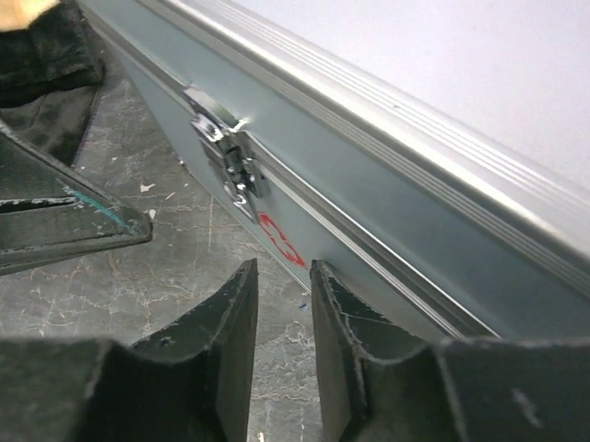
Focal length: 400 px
Tell me the distance between the camera and pixel (458,293). -> 8.0 cm
the depth at pixel (174,205)? -> 27.0 cm
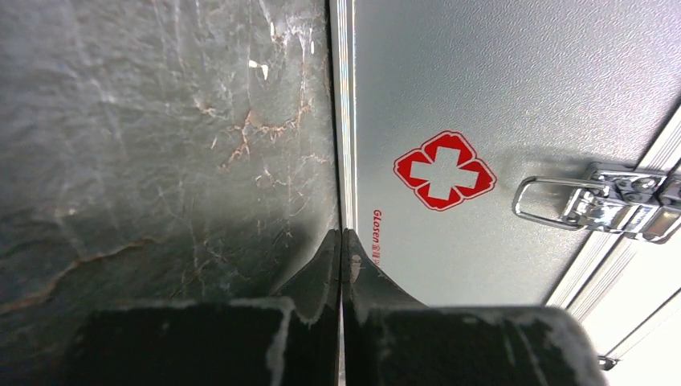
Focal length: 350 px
Tell me the distance between the camera and pixel (659,194). -> 11.6 cm
the depth at pixel (541,101)? -> 11.2 cm
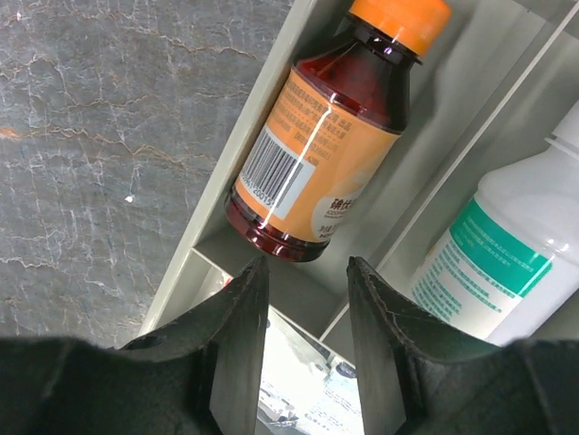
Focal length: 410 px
Tell me the distance between the camera and pixel (149,48). -> 19.3 cm
the depth at pixel (212,390)? -> 6.5 cm
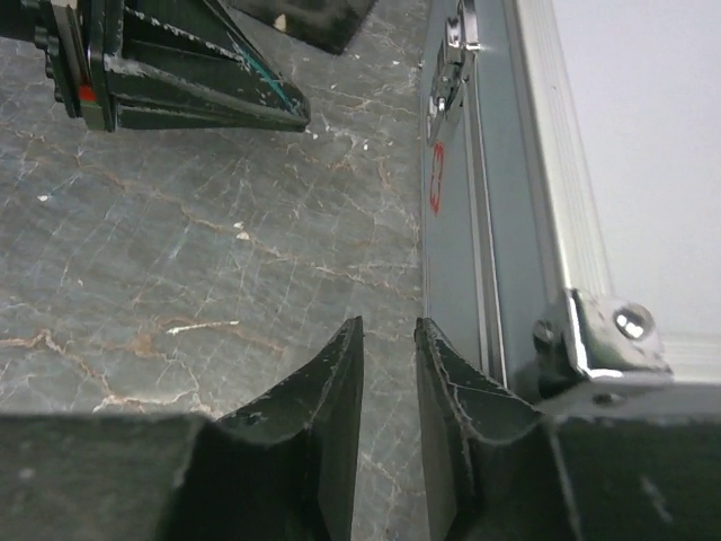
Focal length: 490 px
Tell me the distance between the camera and pixel (563,263). -> 8.6 cm
the depth at pixel (186,123)? -> 21.7 cm
